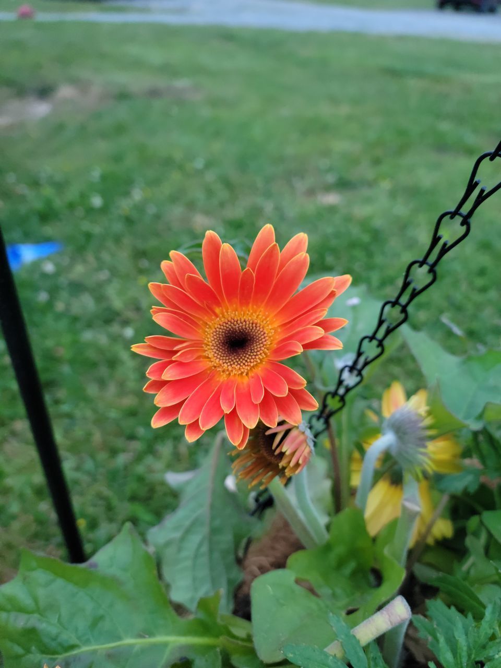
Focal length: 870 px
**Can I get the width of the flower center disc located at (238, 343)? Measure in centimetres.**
2.8 centimetres

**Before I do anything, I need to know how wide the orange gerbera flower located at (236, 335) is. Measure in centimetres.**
8.8 centimetres

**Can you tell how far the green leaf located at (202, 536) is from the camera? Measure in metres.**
0.461 metres

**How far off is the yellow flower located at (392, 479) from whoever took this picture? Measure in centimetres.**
44.9 centimetres

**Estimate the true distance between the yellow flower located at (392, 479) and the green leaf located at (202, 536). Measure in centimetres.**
10.4 centimetres

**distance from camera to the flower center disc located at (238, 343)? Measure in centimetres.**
35.1 centimetres

